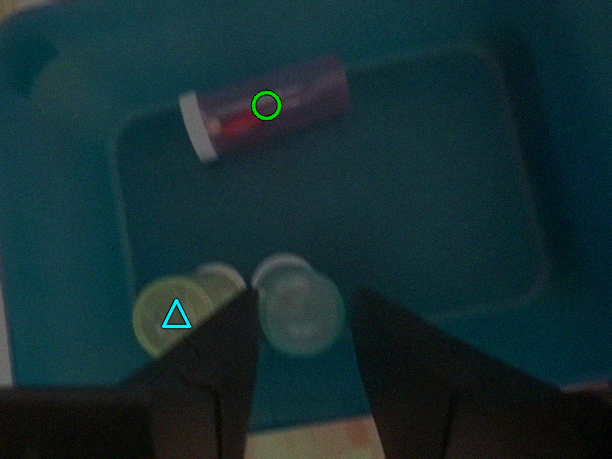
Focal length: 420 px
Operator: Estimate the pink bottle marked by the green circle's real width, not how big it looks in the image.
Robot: Roughly 0.023 metres
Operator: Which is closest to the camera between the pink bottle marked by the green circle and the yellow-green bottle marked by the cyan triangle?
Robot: The yellow-green bottle
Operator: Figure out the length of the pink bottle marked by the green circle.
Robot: Roughly 0.064 metres
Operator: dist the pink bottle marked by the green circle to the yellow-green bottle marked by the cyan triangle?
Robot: Roughly 0.088 metres
